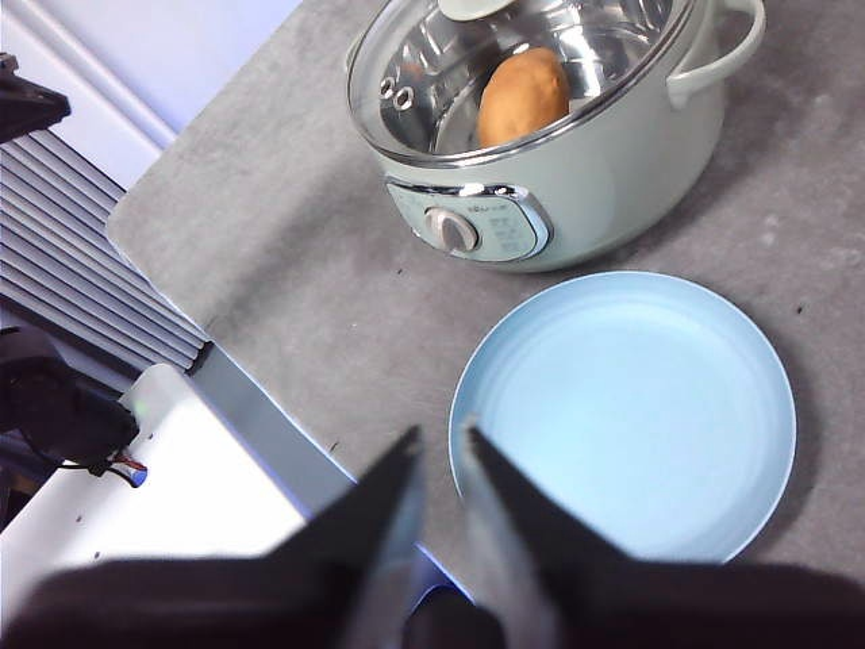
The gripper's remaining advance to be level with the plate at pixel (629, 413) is 0.216 meters.
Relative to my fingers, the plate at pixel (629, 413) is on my right.
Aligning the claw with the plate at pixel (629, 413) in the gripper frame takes 0.115 meters right and 0.116 meters down.
